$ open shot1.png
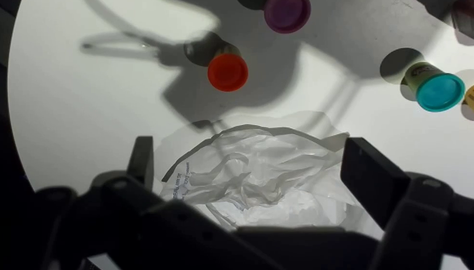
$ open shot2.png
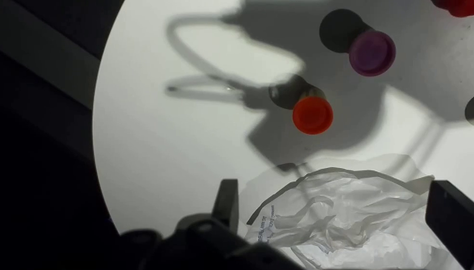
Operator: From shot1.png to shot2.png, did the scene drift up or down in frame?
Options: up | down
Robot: down
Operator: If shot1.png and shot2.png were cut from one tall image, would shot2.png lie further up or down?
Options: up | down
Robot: up
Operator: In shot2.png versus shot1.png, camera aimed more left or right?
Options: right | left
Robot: left
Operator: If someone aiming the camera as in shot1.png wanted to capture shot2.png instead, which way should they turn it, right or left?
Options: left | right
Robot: left
